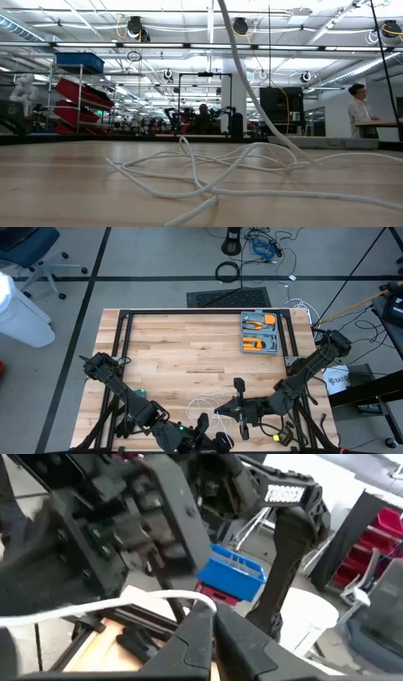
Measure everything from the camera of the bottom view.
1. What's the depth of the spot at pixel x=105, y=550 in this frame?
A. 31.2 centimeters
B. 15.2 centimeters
B. 15.2 centimeters
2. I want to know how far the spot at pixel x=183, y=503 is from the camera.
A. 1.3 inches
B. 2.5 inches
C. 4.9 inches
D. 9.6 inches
C. 4.9 inches
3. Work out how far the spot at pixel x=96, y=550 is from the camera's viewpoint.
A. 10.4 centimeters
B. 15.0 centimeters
B. 15.0 centimeters
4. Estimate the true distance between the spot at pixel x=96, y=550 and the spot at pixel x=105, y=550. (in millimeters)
5 millimeters
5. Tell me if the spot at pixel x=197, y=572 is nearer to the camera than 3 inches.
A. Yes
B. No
B. No
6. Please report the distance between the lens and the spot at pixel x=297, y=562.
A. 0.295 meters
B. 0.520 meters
B. 0.520 meters
